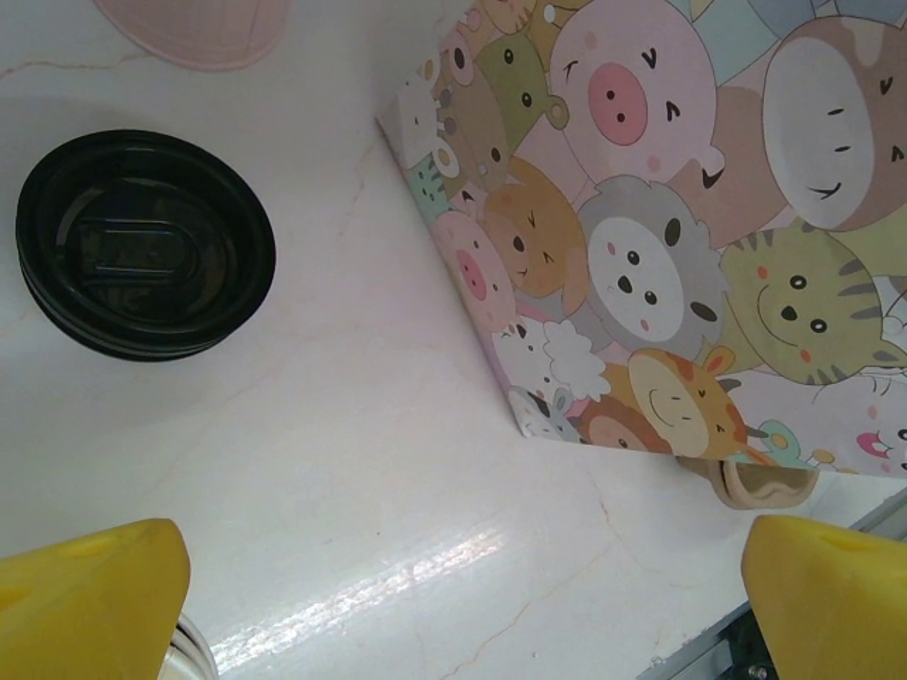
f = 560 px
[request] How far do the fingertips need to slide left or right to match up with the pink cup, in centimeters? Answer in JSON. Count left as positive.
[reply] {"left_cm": 11.7}
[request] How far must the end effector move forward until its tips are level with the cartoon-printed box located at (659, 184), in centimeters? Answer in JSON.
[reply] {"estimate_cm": 11.9}
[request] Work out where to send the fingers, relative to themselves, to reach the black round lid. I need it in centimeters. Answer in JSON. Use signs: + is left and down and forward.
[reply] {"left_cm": 12.9, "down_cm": -1.0, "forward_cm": 15.3}
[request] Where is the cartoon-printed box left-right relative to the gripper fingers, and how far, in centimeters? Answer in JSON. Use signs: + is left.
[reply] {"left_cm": -6.5}
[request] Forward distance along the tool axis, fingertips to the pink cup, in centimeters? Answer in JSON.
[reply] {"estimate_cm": 21.1}
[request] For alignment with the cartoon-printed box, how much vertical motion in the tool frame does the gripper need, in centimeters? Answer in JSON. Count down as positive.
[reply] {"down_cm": -3.8}
